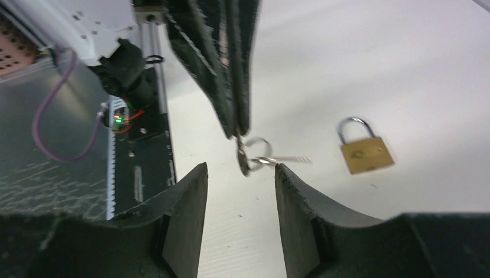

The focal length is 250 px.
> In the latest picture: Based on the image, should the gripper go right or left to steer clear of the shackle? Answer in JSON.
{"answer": "left"}
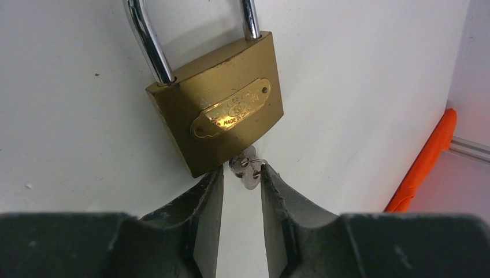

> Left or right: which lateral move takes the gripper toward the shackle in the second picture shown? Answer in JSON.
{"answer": "left"}
